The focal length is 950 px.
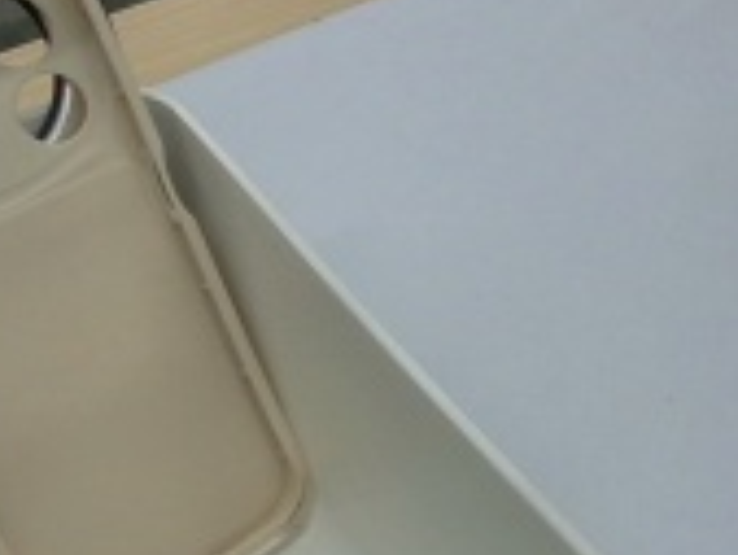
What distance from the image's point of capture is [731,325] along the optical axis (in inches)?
13.32

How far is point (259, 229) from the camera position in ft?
0.755

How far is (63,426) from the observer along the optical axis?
0.779 ft

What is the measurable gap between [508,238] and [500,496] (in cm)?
19.0

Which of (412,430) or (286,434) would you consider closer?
(412,430)

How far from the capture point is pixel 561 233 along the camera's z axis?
366mm

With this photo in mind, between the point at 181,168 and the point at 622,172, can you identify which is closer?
the point at 181,168

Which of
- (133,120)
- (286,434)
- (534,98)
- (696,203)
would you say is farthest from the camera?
(534,98)

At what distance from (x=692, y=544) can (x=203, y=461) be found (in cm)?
14.1

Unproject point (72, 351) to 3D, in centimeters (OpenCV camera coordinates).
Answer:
(-7.5, 1.9, 23.8)

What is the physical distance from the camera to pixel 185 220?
0.800ft

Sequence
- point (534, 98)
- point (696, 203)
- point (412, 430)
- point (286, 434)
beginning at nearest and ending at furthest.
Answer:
1. point (412, 430)
2. point (286, 434)
3. point (696, 203)
4. point (534, 98)

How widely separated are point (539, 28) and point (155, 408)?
30.4 cm

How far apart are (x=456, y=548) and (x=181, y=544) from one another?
0.084 m

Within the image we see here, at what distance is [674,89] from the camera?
1.429 feet

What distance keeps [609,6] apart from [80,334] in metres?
0.349

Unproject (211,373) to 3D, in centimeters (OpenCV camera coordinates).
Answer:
(-4.3, 2.6, 25.6)

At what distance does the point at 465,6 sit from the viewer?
18.82 inches

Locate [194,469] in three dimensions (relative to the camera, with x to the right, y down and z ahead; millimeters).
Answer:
(-47, 51, 256)

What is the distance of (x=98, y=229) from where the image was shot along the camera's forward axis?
0.240 metres

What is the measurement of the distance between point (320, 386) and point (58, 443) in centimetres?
6.8

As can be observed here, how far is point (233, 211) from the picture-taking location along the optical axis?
24.0 centimetres

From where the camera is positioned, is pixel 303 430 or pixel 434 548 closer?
pixel 434 548
